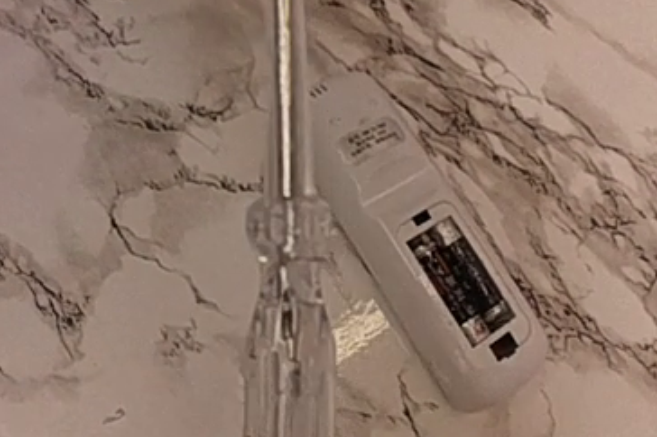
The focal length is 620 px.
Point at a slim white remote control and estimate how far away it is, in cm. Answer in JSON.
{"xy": [459, 311], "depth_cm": 21.0}
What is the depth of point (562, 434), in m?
0.212
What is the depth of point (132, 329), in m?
0.216
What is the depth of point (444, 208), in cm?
22.6
